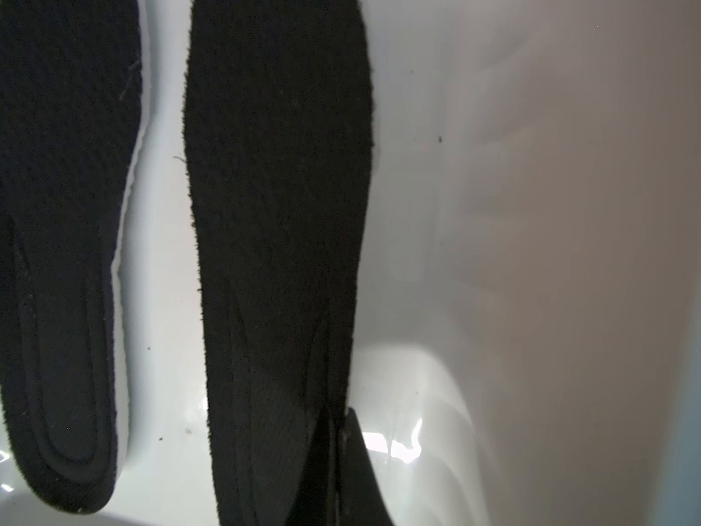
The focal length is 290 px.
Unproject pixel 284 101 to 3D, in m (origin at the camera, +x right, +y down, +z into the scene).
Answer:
(-0.022, -0.050, 0.097)

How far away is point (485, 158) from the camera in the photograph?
10.2 cm

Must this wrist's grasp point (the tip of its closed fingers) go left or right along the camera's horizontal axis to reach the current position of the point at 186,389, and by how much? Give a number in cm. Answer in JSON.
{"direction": "left", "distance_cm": 7.0}

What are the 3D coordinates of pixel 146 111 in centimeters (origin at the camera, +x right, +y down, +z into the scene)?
(-7.8, -5.3, 10.7)

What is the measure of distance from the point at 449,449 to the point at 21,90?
0.21 meters

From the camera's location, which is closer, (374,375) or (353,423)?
(353,423)

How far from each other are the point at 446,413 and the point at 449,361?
19 mm

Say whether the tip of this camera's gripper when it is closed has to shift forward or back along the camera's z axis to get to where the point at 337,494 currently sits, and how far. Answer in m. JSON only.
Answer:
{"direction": "back", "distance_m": 0.026}

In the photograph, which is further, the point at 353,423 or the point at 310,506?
the point at 353,423

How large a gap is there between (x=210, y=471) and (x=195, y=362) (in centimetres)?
5.0

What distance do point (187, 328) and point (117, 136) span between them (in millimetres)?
76

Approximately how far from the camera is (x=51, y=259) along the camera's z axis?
0.384 feet

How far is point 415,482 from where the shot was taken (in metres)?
0.12

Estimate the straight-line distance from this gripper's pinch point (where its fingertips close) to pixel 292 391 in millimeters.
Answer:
25

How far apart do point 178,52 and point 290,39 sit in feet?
0.16

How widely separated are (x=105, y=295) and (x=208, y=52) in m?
0.10

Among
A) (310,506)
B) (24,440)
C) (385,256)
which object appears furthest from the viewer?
(24,440)

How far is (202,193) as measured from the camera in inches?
4.09

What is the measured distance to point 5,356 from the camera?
0.412ft

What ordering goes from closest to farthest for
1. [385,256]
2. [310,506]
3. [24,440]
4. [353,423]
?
[310,506] < [353,423] < [385,256] < [24,440]

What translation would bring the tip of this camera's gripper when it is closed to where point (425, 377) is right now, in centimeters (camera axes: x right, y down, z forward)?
(3.2, -0.8, 2.0)

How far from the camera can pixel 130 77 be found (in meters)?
0.10

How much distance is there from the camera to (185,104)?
102 mm

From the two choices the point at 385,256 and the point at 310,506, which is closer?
the point at 310,506

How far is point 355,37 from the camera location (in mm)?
97

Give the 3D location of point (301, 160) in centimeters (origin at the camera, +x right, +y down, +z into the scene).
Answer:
(-1.7, -3.3, 9.9)

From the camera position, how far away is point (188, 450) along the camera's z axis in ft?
0.44
